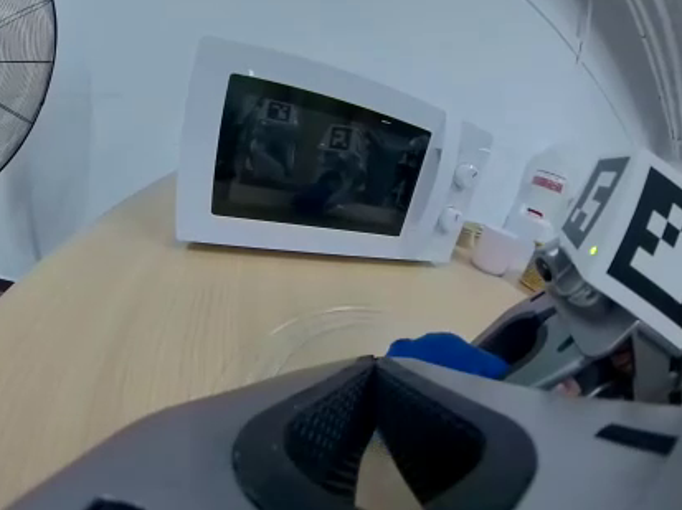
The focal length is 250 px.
Is the breadth of the microwave at (301,154) smaller than 100 mm? Answer: no
what is distance of the blue cloth at (436,349) to the camera Answer: approx. 144 mm
What is the distance between the blue cloth at (436,349) and the microwave at (301,154), measured point to point? Answer: approx. 259 mm
